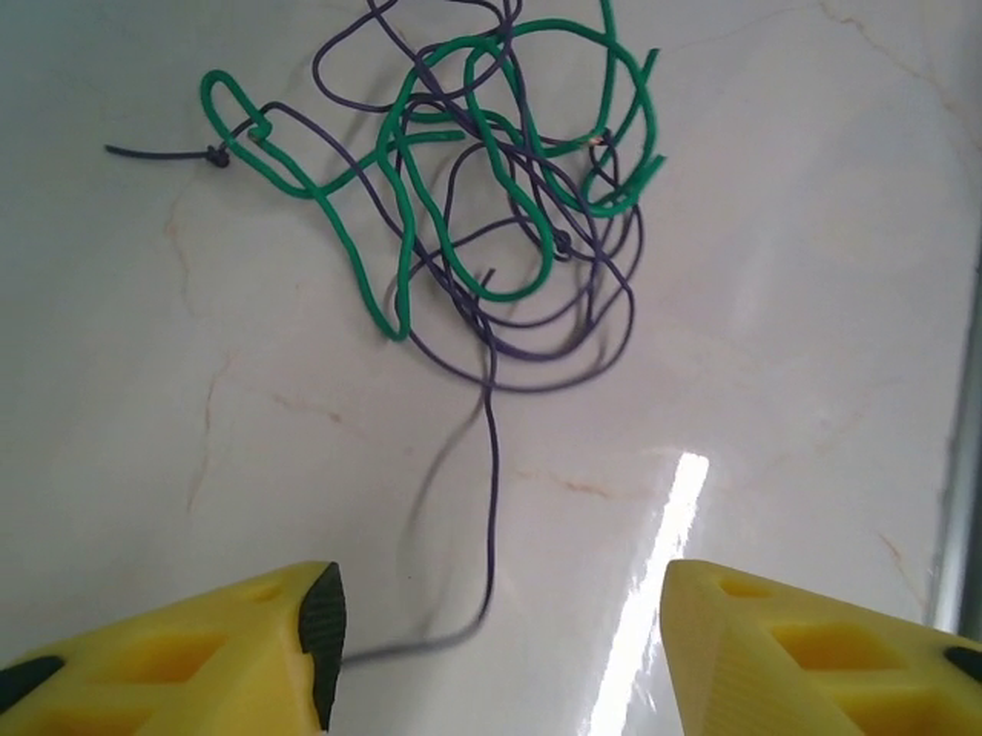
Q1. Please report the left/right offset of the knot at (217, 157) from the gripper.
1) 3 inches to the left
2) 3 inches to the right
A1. 1)

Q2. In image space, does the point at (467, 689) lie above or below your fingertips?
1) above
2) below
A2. 2)

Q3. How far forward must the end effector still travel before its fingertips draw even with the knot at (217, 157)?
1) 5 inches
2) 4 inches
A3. 1)

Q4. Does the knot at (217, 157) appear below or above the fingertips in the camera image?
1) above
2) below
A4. 1)

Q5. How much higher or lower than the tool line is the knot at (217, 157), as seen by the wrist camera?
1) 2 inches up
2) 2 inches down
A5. 1)

